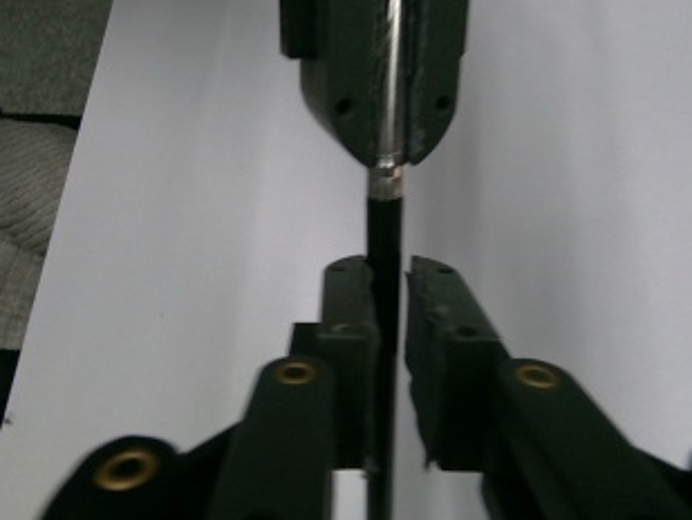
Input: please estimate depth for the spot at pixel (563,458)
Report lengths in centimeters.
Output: 5.7 cm
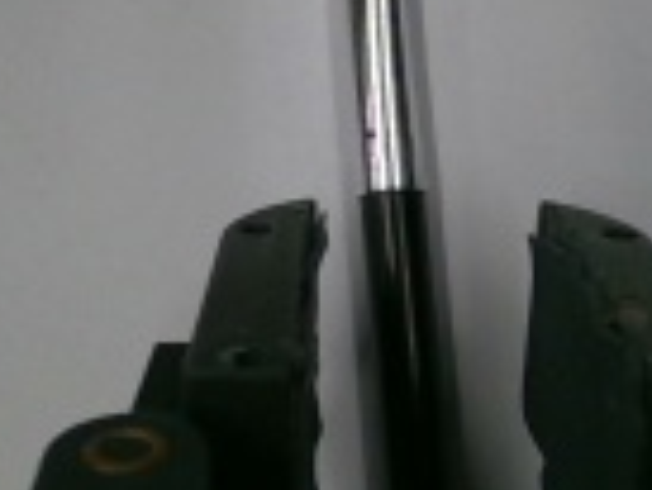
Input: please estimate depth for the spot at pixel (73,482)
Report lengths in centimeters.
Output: 6.6 cm
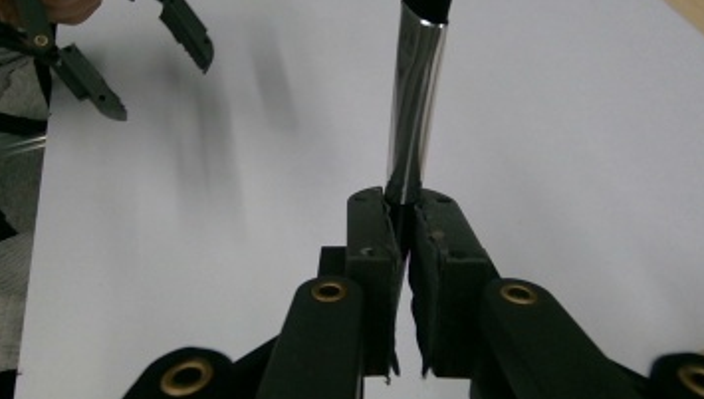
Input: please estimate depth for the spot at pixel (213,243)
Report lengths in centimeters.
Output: 27.0 cm
